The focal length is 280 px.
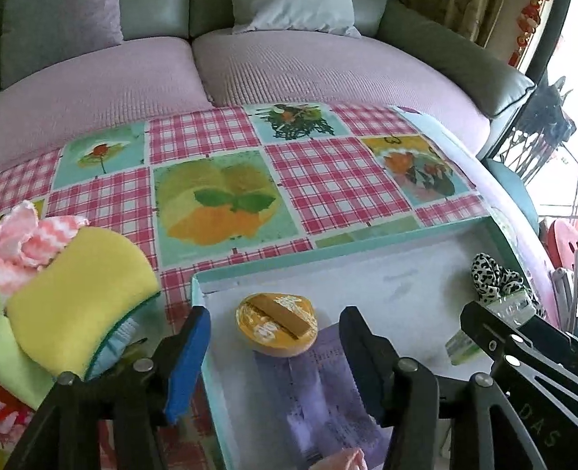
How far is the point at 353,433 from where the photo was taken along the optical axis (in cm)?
13.1

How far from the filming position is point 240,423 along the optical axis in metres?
0.139

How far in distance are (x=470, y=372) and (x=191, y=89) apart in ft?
1.746

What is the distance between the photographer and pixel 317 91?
42.4 centimetres

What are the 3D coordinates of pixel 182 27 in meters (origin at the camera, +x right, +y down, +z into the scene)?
(-0.319, -0.650, 0.629)

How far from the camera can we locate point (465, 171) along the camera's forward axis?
1.077ft

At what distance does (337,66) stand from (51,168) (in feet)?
1.762

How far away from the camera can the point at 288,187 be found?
0.260 meters

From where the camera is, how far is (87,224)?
0.190 meters

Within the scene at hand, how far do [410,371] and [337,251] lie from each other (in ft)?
0.406

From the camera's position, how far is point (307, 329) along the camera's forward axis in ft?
0.495

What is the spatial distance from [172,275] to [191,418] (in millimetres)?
104

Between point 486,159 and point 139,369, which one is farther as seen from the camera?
point 486,159

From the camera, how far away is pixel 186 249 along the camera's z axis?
0.206 m

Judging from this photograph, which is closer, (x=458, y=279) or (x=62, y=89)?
(x=458, y=279)

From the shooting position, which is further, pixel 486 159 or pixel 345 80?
pixel 486 159

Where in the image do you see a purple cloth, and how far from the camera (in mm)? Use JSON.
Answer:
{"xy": [319, 400], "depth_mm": 141}

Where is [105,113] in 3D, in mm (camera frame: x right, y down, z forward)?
(-267, -182, 311)
